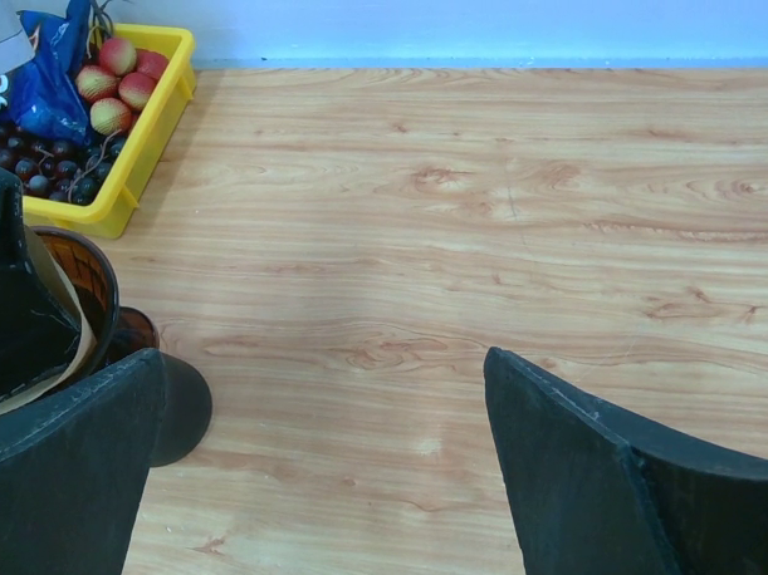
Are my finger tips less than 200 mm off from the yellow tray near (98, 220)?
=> no
